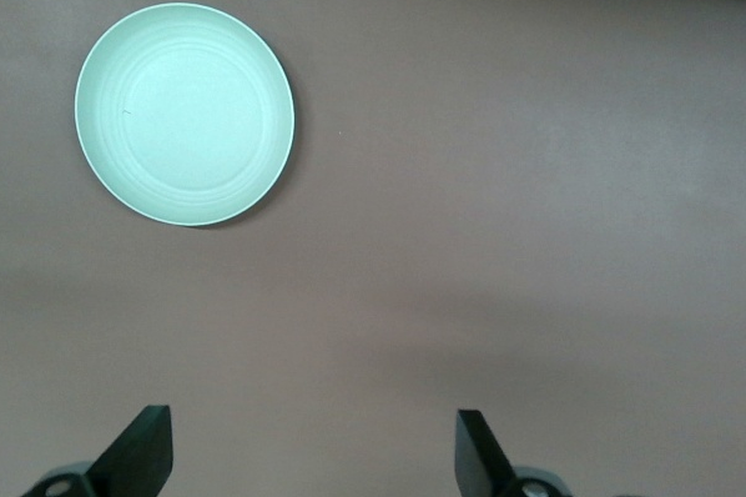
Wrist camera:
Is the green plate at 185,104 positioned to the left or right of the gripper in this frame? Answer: It's left for the green plate at 185,104.
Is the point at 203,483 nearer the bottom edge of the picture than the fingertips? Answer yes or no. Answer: Yes.
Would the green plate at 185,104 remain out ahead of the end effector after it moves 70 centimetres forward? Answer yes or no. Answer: No
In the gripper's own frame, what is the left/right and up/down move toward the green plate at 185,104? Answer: It's 16.5 centimetres to the left and 16.8 centimetres up in the gripper's frame.
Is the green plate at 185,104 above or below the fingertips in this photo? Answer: The green plate at 185,104 appears above the fingertips in the photo.
